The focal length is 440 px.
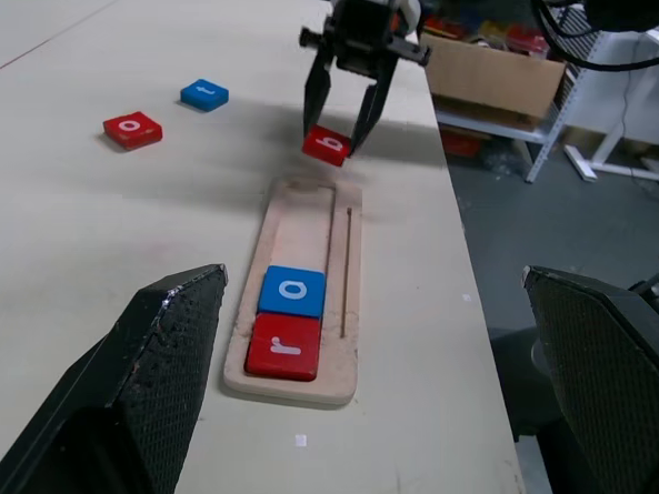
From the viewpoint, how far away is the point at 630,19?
31.5 cm

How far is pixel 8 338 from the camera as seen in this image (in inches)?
8.14

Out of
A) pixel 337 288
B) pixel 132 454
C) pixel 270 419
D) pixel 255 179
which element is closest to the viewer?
pixel 132 454

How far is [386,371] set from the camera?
22.3 cm

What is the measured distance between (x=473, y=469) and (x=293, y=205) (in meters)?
0.19

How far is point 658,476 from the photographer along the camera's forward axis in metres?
0.06

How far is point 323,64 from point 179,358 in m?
0.28

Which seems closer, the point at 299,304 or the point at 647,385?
the point at 647,385

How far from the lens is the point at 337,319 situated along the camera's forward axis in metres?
0.24

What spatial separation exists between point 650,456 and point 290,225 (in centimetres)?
24.3

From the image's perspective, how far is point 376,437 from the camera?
197 mm

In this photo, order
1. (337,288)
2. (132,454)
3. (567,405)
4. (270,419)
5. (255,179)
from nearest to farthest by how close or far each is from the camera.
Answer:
(132,454)
(567,405)
(270,419)
(337,288)
(255,179)

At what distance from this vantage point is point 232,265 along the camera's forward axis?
0.849ft

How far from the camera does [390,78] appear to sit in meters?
0.31

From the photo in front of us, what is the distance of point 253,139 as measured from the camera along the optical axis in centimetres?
36.5

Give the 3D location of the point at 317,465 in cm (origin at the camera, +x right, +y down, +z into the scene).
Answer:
(-0.5, 9.2, 18.4)

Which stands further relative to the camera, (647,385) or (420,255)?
(420,255)

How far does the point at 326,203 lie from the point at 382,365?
130 millimetres

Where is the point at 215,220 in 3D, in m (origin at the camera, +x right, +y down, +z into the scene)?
(-0.073, -0.017, 0.285)

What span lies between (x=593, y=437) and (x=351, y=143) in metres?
0.27

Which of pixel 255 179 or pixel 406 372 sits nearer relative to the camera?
pixel 406 372

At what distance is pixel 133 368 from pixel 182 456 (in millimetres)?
25

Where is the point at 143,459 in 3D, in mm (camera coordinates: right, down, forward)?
(-27, 30, 63)
